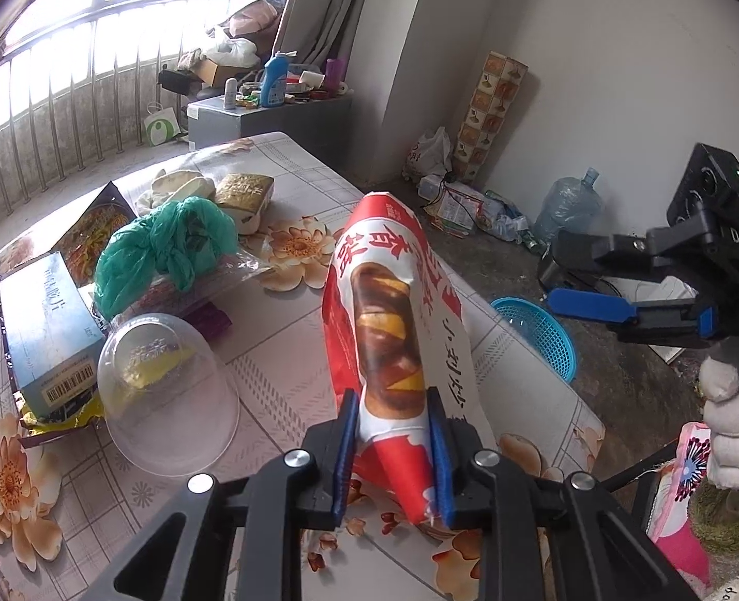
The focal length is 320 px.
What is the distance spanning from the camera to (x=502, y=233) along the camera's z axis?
131.3cm

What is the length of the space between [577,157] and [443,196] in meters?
0.744

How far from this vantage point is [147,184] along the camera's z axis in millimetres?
303

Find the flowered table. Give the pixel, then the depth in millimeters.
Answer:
(283, 368), 192 millimeters

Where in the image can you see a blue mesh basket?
(541, 337)

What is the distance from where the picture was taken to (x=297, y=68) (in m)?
1.048

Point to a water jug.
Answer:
[567,208]

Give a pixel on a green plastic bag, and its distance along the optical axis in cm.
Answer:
(164, 249), 16.7 cm

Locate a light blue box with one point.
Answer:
(50, 327)

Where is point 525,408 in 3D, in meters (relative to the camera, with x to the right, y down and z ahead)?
(0.113, 0.077, 0.202)

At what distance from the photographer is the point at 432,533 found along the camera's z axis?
0.135 metres

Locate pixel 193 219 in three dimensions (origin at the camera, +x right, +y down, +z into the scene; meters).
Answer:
(-0.111, -0.053, 0.176)

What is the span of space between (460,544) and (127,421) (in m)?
0.205

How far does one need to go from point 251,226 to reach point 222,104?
0.928 metres

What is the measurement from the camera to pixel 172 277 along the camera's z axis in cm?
17.8

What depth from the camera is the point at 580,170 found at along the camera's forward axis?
48.11 inches

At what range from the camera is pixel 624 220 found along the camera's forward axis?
1166 millimetres

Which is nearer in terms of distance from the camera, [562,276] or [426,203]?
[562,276]

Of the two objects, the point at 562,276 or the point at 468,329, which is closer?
the point at 468,329

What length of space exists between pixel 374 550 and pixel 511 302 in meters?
0.685

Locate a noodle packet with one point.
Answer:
[96,234]

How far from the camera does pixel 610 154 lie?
107.3cm

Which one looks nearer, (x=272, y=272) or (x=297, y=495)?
(x=297, y=495)
